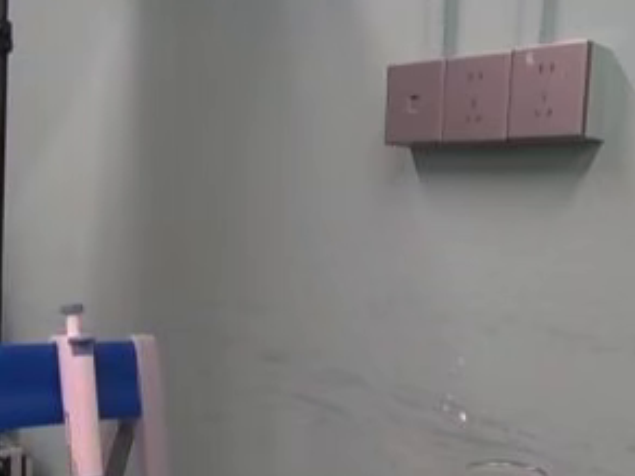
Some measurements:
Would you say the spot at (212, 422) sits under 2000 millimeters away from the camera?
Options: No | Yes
Yes
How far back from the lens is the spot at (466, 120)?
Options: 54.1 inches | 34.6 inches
34.6 inches
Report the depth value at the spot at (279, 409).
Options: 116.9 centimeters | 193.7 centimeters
116.9 centimeters
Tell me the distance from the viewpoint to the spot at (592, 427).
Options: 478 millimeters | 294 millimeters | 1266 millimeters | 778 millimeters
778 millimeters
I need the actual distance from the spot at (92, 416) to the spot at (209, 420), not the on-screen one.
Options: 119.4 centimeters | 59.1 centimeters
59.1 centimeters
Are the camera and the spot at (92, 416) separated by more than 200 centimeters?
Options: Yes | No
No
